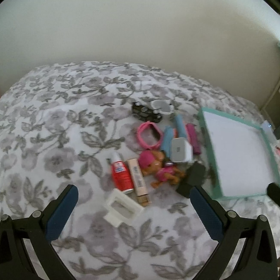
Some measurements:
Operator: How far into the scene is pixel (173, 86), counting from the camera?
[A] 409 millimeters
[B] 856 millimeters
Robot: [A]
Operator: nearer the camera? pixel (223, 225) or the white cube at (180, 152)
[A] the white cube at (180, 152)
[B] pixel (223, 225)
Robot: [B]
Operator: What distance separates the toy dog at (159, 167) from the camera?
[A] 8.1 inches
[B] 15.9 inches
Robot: [A]
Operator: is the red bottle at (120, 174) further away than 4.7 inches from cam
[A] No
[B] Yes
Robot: [B]
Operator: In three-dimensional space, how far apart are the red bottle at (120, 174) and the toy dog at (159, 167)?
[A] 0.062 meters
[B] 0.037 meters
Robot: [A]
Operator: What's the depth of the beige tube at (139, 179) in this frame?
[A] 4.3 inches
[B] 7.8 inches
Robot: [B]
